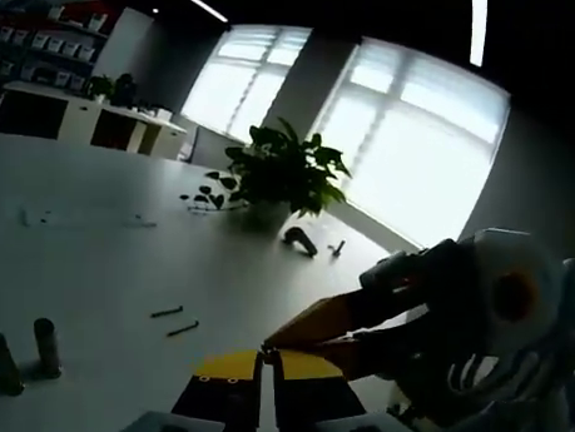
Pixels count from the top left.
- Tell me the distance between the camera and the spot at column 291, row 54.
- 3.02 meters.
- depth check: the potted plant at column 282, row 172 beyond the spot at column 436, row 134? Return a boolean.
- False
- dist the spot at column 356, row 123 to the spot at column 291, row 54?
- 1.41 meters.
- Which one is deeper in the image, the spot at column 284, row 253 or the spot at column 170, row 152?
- The spot at column 170, row 152.
